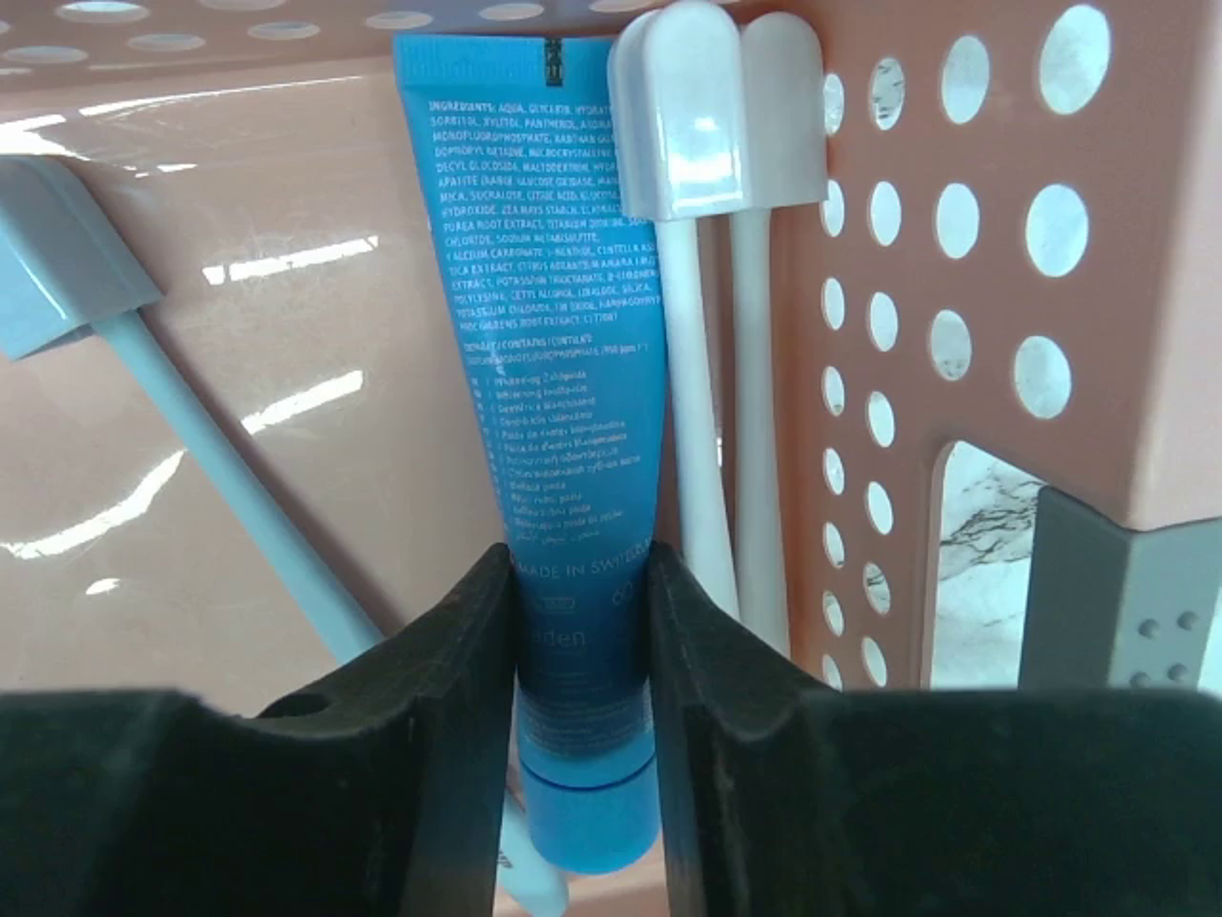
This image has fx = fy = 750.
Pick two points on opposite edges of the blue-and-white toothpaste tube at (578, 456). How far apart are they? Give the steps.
Physical size ≈ 14.2 cm
Opposite edges: (504, 38), (647, 847)
Apparent size = √((647 - 504)² + (847 - 38)²) = 822 px
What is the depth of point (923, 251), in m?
0.094
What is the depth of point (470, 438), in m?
0.141
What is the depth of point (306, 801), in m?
0.049
